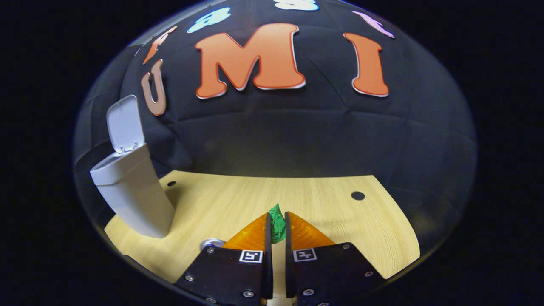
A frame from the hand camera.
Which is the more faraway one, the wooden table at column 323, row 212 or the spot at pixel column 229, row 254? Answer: That's the wooden table at column 323, row 212.
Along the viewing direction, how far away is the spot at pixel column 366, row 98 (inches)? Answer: Roughly 13.1 in.
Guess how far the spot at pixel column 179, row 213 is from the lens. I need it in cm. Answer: Its depth is about 34.3 cm.
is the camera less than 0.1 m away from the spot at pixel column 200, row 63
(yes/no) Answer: no
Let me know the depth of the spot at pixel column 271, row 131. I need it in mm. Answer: Approximately 437 mm.
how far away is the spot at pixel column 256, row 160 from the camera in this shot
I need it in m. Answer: Depth: 0.505 m.
